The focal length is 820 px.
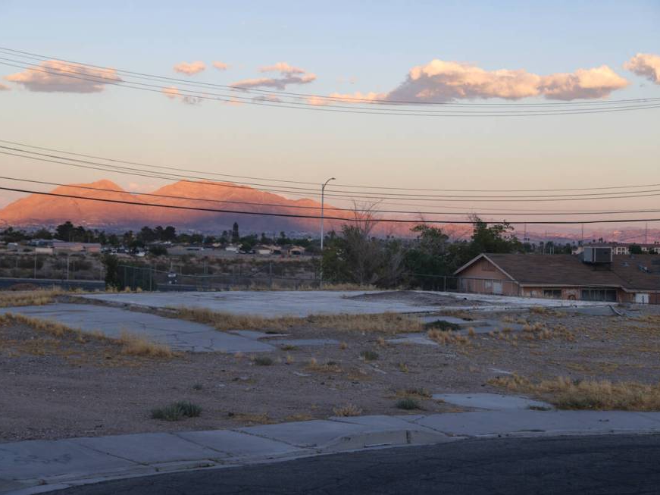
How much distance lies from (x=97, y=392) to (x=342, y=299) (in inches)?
982

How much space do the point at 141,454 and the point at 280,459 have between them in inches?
67.8

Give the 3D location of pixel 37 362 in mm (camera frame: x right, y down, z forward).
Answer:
(-6583, 2593, 18462)

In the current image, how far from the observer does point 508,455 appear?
10575mm

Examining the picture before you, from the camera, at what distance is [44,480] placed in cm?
879

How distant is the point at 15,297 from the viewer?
33.7 meters

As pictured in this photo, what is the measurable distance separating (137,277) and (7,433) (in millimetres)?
41961

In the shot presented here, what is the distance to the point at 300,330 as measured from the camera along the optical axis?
2638 centimetres

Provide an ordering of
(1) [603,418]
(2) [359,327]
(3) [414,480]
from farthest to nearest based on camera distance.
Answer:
(2) [359,327] > (1) [603,418] > (3) [414,480]

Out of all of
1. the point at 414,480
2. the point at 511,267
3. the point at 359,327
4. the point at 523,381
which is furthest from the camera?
the point at 511,267

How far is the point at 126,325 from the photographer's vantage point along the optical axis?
25540 mm

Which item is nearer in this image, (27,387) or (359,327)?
(27,387)

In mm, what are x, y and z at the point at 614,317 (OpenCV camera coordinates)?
(11816, 2923, 33983)

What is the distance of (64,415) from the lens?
12287 millimetres

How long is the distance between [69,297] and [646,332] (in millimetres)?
23014

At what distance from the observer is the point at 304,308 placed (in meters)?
32.8

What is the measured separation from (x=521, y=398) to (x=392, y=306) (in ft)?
63.7

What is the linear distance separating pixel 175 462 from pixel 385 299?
1196 inches

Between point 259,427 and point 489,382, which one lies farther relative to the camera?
point 489,382

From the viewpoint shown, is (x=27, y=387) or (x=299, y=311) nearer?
(x=27, y=387)

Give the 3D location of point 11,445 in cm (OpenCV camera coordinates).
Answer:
(-393, 244, 1012)

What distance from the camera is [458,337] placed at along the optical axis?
84.2ft

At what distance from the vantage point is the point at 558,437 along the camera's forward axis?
40.4 feet
